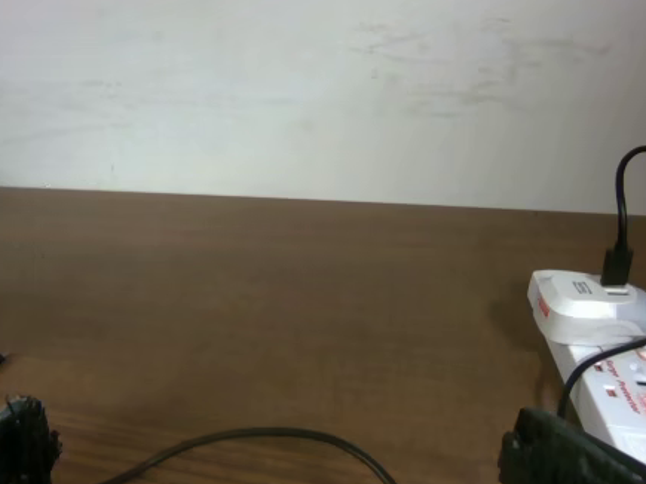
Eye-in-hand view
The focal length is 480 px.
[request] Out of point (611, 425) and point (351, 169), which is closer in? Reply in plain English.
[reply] Closer: point (611, 425)
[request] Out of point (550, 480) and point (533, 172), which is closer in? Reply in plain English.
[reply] Closer: point (550, 480)
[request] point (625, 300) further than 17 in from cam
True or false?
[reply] false
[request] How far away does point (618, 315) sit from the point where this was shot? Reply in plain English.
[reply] 13.1 in, roughly.
